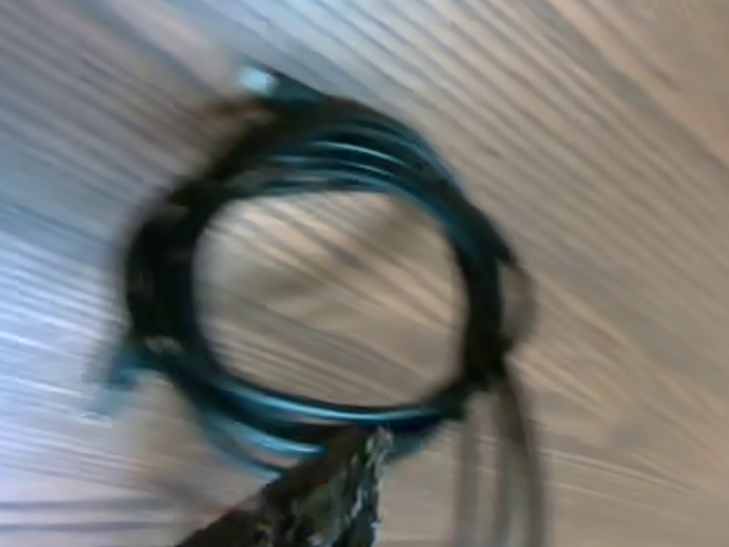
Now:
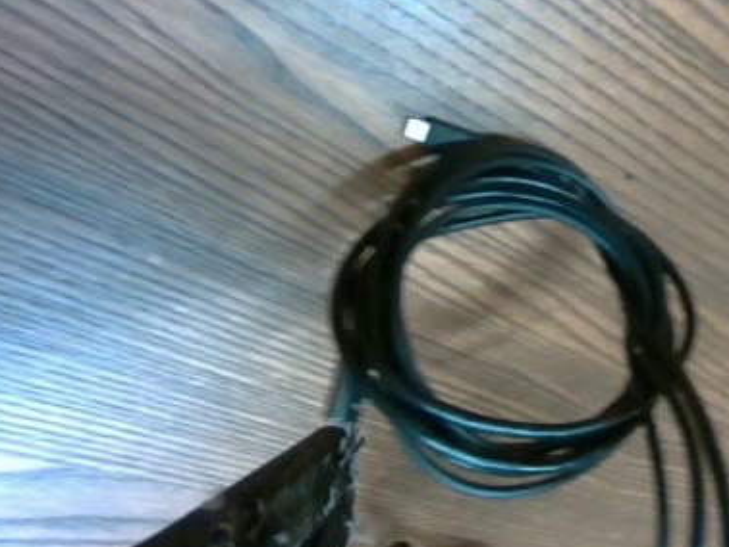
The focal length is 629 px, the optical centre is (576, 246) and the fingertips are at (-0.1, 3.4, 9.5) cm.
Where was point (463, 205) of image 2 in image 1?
[294, 168]
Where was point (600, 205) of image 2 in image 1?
[448, 186]
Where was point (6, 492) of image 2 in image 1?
out of view
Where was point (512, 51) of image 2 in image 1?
[370, 8]
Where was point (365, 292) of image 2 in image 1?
[163, 256]
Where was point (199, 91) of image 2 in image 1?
out of view
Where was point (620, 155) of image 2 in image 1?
[481, 129]
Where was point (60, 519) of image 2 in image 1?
out of view
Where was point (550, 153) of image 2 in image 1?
[400, 125]
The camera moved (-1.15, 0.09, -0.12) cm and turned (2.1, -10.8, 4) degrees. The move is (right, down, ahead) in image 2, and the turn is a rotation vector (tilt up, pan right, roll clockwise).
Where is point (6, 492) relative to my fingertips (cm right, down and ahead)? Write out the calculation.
Same point in image 1: out of view, so can't triangulate
Estimated depth: about 20.4 cm
Right of the camera: about -18.7 cm
Down from the camera: about 8.1 cm
From the fingertips = (right, down, depth) - fingertips = (-18.7, 8.1, 20.4) - (-0.1, 3.4, 9.5) = (-18.6, 4.7, 10.9) cm
Would the fingertips close on that exact spot? no
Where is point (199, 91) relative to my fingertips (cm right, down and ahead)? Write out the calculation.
Same point in image 1: out of view, so can't triangulate
Estimated depth: about 18.8 cm
Right of the camera = (x - centre x) * depth / focal length = (199 - 576) * 18.8 / 629 = -11.3 cm
Down from the camera = (y - centre y) * depth / focal length = (91 - 246) * 18.8 / 629 = -4.6 cm
From the fingertips = (right, down, depth) - fingertips = (-11.3, -4.6, 18.8) - (-0.1, 3.4, 9.5) = (-11.2, -8.0, 9.3) cm
Would the fingertips close on that exact spot? no
